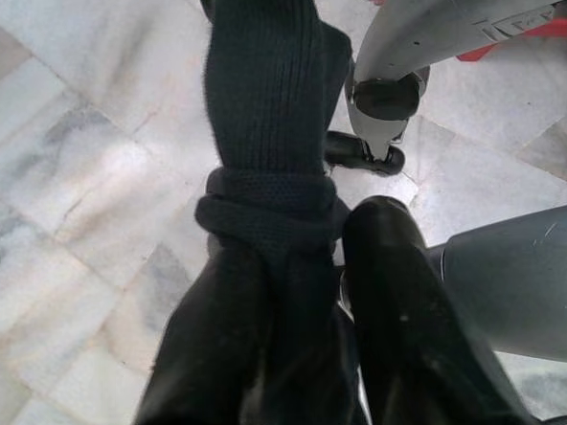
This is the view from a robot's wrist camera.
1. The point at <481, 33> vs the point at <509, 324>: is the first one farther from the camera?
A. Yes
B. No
A. Yes
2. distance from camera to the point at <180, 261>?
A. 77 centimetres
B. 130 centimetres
A. 77 centimetres
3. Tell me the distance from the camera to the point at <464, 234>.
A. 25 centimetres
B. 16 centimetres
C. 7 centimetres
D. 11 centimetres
A. 25 centimetres
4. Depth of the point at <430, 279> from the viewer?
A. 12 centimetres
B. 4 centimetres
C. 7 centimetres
C. 7 centimetres
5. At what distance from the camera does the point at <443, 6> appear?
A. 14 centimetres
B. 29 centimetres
B. 29 centimetres
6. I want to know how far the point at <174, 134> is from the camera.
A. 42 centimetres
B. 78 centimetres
B. 78 centimetres
